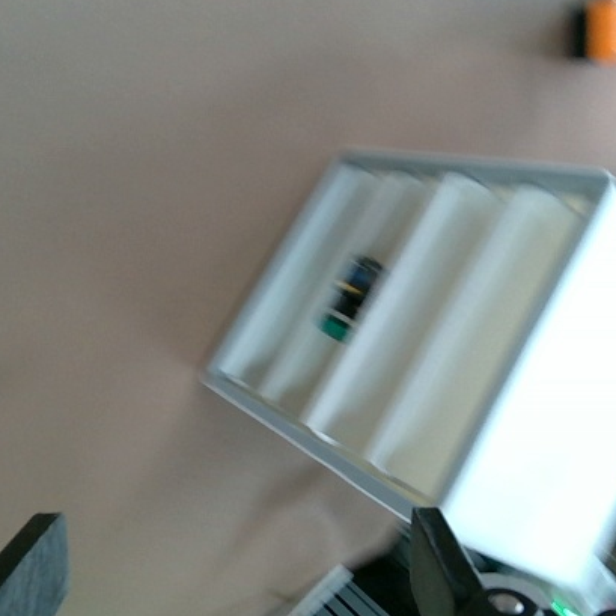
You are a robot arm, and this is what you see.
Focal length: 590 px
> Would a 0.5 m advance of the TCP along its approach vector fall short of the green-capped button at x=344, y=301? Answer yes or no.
no
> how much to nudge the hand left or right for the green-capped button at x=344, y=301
7.0 cm right to line up with the green-capped button at x=344, y=301.
